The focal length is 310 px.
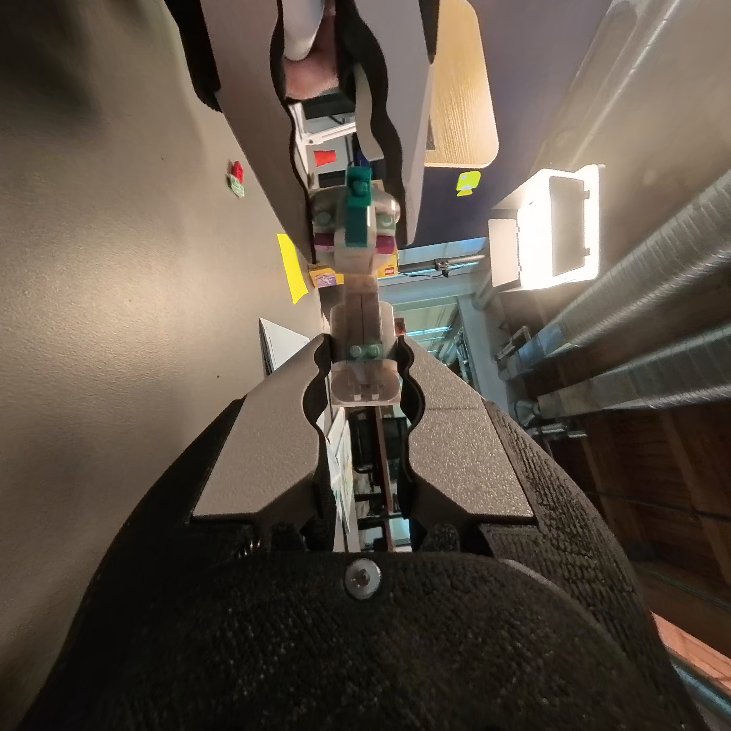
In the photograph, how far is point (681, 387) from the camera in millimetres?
2160

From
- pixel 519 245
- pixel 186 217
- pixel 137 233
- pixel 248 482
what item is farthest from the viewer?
pixel 519 245

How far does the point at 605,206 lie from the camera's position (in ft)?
9.964

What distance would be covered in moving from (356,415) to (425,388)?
3.037 meters

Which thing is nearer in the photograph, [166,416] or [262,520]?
[262,520]

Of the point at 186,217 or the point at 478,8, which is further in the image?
the point at 478,8

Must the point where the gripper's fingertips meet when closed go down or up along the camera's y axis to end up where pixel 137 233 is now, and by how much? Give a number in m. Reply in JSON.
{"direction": "up", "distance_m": 0.039}

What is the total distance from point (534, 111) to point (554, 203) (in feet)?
5.061

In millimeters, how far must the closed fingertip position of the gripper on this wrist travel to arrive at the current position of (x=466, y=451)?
88

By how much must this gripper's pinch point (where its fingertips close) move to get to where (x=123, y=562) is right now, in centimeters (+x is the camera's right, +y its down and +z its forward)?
(-4.4, 4.9, -9.7)

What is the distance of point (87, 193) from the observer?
10.1cm

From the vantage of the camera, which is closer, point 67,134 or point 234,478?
point 234,478

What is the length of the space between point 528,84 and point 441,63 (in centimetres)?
137.1

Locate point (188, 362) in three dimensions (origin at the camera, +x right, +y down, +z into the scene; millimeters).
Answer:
(-82, -1, 141)

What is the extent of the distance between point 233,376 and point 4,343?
0.111 metres

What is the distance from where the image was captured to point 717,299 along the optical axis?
2426 millimetres

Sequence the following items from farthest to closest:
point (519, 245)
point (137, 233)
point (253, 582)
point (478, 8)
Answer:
point (478, 8)
point (519, 245)
point (137, 233)
point (253, 582)

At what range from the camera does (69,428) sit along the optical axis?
8.4cm

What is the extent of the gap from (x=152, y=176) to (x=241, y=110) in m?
0.058

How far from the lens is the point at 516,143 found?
174.6cm

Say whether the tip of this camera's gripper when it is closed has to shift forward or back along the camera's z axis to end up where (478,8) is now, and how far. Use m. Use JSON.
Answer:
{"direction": "forward", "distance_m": 1.055}

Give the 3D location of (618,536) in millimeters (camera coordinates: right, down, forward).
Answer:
(2877, 1945, 3493)

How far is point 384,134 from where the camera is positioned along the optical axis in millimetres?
127

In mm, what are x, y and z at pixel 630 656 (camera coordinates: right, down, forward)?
(38, 42, 44)

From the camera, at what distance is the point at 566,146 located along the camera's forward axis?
1662mm

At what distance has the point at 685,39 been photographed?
2034 millimetres

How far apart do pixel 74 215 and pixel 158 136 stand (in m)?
0.079
